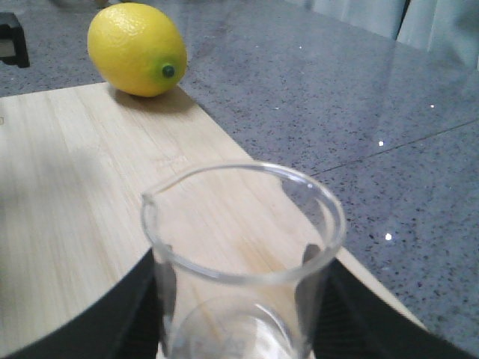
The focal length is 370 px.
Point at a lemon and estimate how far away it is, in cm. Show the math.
Pixel: (137, 50)
Edges: (99, 71), (175, 26)
Apparent span = √((175 − 99)² + (71 − 26)²) = 88 px
Real span ≈ 6.3 cm
Depth = focal length × real span ÷ apparent span = 370 × 6.3 ÷ 88 = 26.5 cm
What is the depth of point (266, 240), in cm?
12.8
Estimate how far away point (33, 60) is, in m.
0.39
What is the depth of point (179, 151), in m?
0.23
